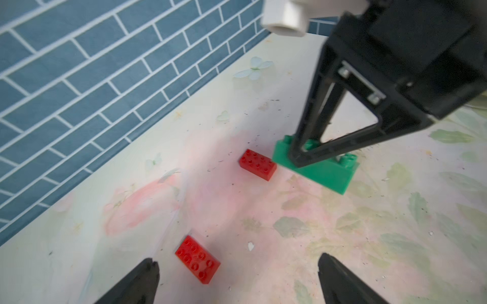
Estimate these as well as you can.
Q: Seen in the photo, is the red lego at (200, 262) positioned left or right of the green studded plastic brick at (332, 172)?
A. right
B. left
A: B
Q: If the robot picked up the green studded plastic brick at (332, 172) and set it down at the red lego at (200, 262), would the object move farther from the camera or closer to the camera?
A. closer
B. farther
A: B
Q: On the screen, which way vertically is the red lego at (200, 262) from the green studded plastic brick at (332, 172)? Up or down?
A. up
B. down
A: B
